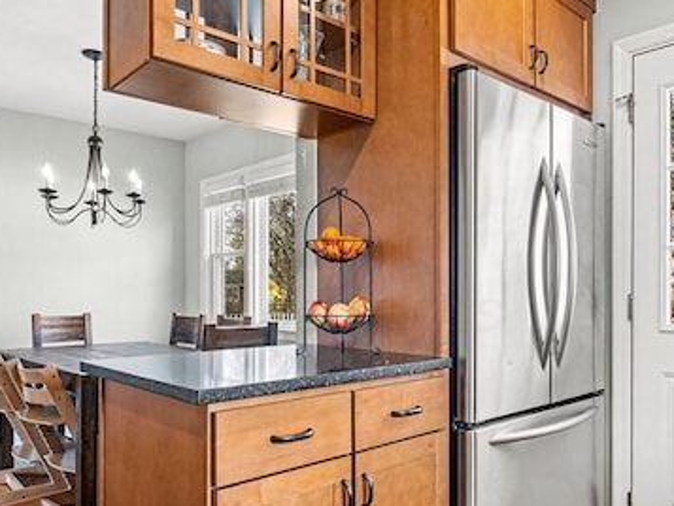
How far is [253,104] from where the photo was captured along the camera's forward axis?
1.99 m

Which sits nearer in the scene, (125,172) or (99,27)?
(99,27)

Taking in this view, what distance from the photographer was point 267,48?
1.83m

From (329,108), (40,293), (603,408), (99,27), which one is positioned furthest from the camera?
(40,293)

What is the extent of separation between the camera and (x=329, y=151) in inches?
91.6

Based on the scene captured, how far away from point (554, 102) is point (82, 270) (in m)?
4.11

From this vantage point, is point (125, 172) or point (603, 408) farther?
point (125, 172)

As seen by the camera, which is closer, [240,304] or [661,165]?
[661,165]

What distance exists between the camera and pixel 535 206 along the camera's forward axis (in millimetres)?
2083

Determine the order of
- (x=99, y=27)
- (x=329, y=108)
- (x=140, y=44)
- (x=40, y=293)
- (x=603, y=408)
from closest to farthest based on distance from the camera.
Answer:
(x=140, y=44) → (x=329, y=108) → (x=603, y=408) → (x=99, y=27) → (x=40, y=293)

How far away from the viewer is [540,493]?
79.5 inches

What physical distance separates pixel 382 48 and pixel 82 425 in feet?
6.99

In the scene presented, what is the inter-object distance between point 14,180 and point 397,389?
423 centimetres

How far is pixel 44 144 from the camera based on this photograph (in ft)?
16.5

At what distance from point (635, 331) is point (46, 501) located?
3099 millimetres

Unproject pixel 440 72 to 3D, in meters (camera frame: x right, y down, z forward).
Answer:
(0.33, -0.56, 1.93)

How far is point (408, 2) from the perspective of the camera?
2.04m

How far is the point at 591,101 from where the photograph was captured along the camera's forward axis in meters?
2.59

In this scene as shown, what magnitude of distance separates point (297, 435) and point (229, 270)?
405 centimetres

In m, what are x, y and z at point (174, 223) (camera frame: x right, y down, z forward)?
(-1.50, -0.25, 5.80)

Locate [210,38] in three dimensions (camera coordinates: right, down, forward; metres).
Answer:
(-0.34, -0.58, 1.73)

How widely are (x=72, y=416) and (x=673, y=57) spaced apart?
9.92 feet

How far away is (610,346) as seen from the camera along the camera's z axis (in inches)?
96.8
